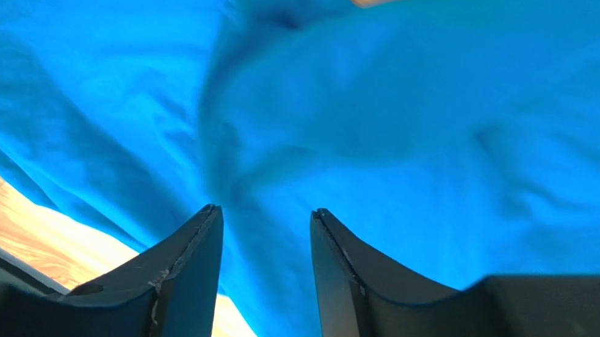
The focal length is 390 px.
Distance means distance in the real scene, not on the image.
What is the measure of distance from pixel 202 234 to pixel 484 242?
176 millimetres

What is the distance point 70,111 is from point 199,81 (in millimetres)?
101

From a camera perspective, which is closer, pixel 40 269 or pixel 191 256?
pixel 191 256

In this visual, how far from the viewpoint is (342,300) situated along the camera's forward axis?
0.084 meters

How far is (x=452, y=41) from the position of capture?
7.20 inches

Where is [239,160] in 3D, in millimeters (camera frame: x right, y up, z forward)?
(-36, 5, 230)

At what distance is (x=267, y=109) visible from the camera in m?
0.209

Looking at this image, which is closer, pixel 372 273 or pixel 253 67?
pixel 372 273

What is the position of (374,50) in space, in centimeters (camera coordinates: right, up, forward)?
(3.5, 5.6, 19.0)

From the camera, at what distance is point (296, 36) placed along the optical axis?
0.635ft

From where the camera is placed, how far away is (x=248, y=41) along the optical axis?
0.202 meters

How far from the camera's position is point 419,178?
0.220m

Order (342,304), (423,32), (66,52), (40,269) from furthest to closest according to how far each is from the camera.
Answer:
(40,269) → (66,52) → (423,32) → (342,304)

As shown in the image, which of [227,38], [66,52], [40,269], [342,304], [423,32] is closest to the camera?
[342,304]

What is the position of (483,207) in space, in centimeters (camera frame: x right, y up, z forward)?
(9.7, -2.1, 21.9)

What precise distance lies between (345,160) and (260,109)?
0.054m

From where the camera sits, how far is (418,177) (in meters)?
0.220

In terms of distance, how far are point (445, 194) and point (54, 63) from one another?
24.9cm

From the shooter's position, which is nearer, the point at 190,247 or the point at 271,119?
the point at 190,247

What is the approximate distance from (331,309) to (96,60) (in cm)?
21.2

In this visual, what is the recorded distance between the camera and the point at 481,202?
0.716 ft

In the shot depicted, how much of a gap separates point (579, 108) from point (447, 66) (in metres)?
0.060

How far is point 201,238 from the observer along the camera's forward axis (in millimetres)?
111
